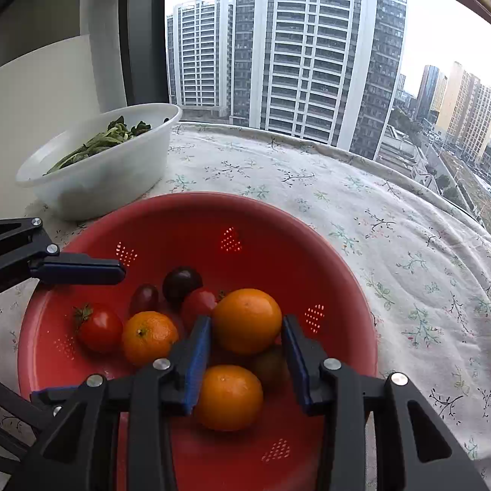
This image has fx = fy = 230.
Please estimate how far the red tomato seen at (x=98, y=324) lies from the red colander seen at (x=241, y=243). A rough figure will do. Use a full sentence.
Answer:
The distance separating the red tomato seen at (x=98, y=324) and the red colander seen at (x=241, y=243) is roughly 0.11 metres.
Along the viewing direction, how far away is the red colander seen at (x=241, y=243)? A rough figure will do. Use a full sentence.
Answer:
The red colander seen at (x=241, y=243) lies at roughly 0.16 metres from the camera.
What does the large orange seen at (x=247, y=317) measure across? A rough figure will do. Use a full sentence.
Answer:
The real width of the large orange seen at (x=247, y=317) is roughly 0.03 metres.
